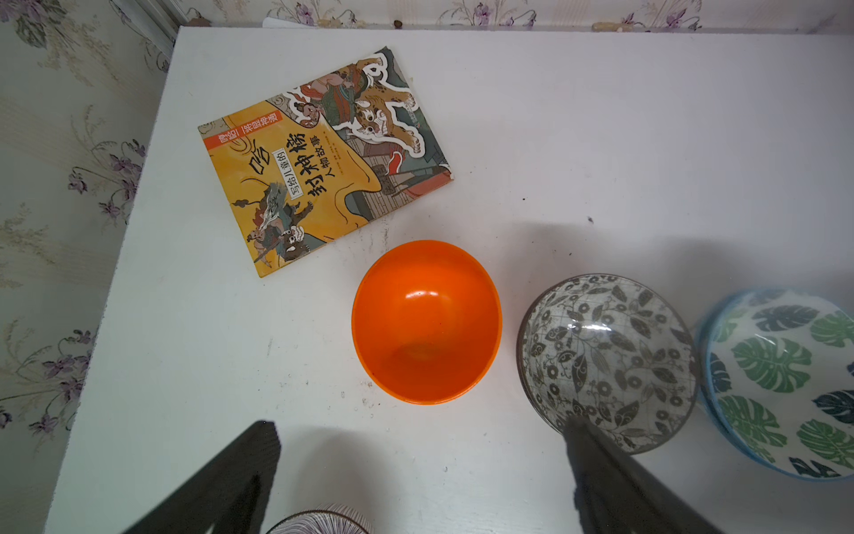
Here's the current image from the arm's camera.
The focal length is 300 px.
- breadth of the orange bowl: 11.2 centimeters
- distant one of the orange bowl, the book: The book
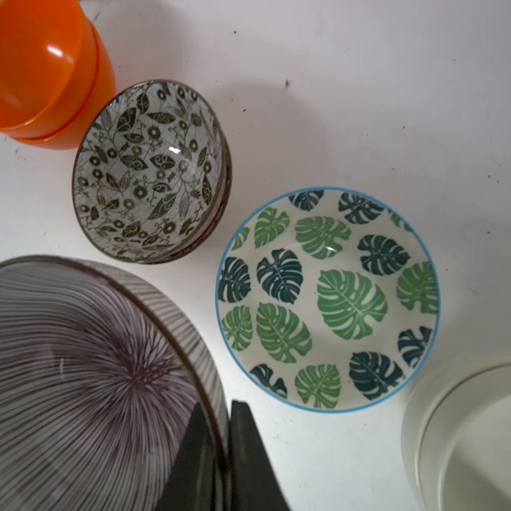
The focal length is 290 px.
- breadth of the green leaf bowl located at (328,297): 12.3 centimeters
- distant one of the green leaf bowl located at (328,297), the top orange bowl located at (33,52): The top orange bowl
